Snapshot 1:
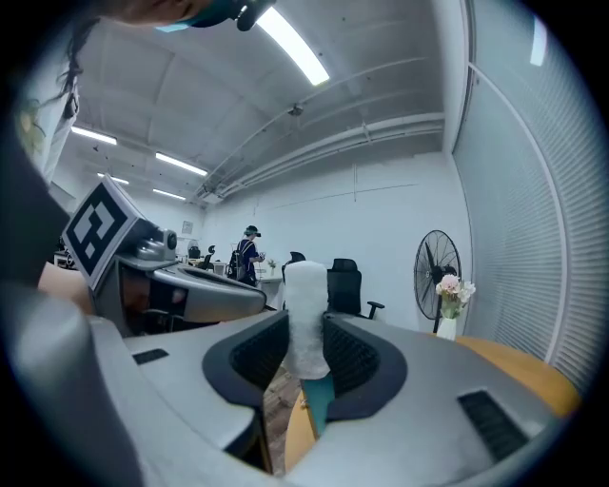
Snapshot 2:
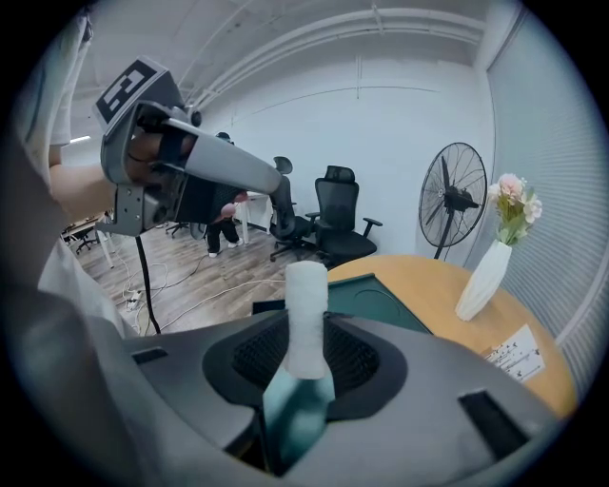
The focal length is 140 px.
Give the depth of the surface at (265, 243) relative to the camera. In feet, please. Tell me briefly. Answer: Maybe 7.4 ft.
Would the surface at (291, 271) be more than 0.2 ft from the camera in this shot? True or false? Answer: True.
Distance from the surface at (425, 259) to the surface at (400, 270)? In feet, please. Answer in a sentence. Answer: It's about 0.7 ft.
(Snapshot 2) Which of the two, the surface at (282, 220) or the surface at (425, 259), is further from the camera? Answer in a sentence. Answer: That would be the surface at (282, 220).
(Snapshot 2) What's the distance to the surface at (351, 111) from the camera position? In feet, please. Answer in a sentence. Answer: The camera is 4.2 ft from the surface at (351, 111).
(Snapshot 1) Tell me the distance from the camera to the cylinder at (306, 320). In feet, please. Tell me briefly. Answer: Depth: 0.3 ft.
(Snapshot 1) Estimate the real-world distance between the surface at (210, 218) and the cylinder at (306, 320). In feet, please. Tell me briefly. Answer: ~22.6 ft
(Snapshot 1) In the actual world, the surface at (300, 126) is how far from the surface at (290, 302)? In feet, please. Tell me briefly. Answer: About 9.2 ft.
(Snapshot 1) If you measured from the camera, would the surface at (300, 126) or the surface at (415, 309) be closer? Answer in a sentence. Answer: Pretty sure it's the surface at (415, 309).
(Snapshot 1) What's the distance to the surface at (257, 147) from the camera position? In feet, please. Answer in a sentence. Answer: The depth is 9.4 ft.
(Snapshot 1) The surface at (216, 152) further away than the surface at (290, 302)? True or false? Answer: True.
